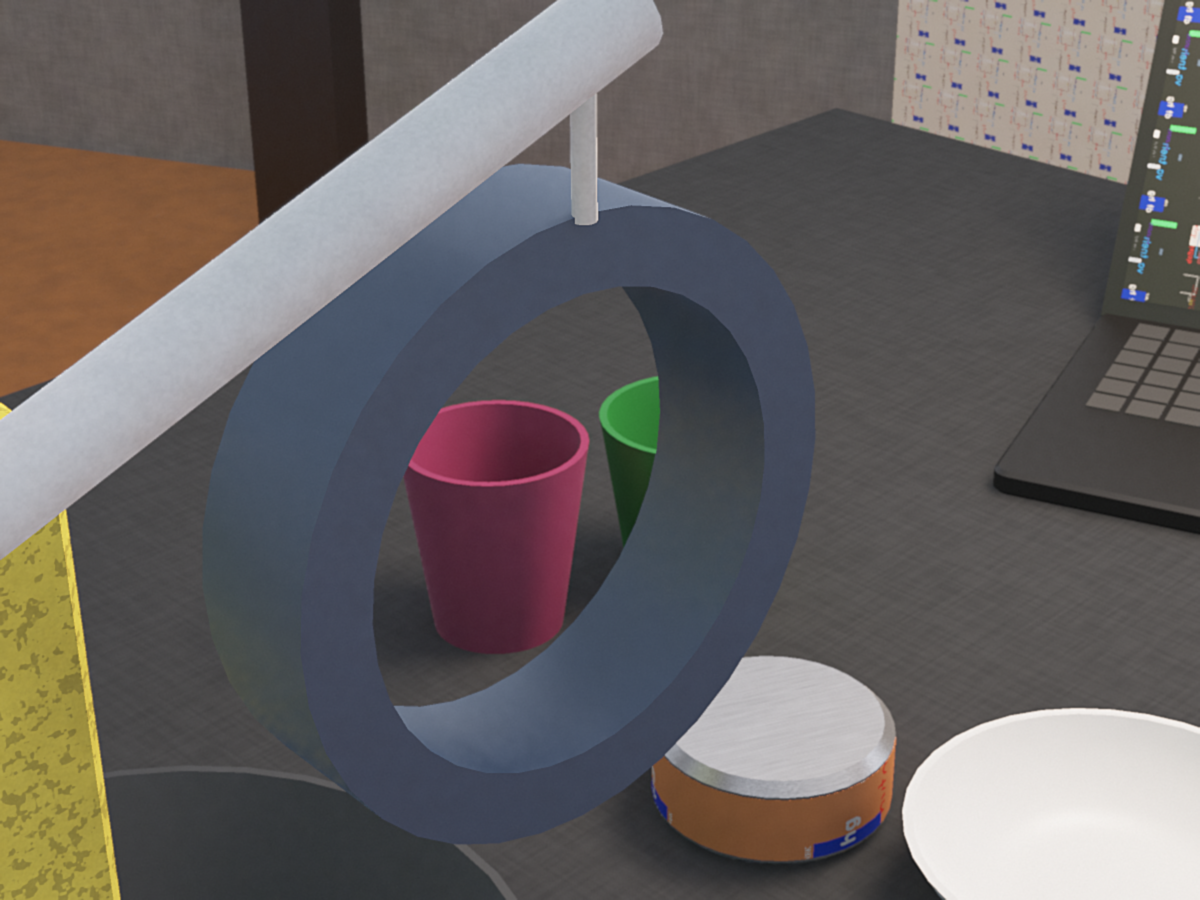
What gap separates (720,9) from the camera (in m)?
3.729

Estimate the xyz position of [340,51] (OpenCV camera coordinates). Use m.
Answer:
(-0.424, -0.651, 3.359)

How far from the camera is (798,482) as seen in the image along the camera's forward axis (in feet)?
1.086

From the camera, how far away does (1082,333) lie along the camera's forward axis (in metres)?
1.103

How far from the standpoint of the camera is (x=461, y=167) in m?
0.254

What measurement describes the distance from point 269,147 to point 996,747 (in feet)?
9.825

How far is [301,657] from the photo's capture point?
27.1cm

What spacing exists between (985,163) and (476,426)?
624mm

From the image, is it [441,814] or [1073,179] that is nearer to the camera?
[441,814]

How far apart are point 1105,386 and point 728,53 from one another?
2834 millimetres

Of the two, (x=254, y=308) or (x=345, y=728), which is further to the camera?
(x=345, y=728)

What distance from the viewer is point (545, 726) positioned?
32.3cm

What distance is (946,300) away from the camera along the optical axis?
1146 mm

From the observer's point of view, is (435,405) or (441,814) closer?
(435,405)

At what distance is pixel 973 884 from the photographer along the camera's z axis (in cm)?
67.7

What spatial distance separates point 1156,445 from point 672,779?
1.192ft

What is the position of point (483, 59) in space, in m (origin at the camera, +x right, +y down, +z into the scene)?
(-0.015, -0.049, 0.260)

